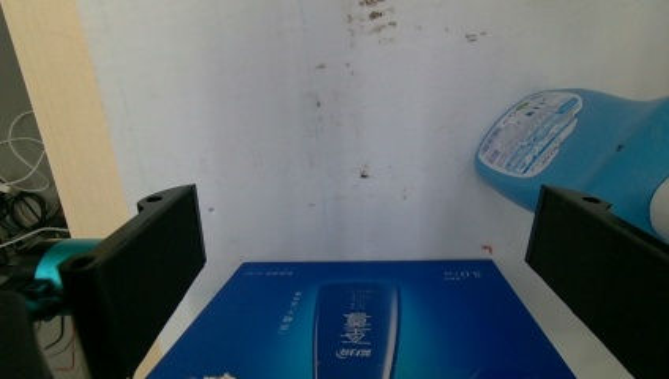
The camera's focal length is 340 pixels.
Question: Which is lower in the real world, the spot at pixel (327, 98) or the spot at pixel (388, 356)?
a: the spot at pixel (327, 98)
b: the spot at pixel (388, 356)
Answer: a: the spot at pixel (327, 98)

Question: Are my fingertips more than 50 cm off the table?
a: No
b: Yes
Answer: a: No

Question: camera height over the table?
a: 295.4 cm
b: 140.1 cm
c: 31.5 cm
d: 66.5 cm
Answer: c: 31.5 cm

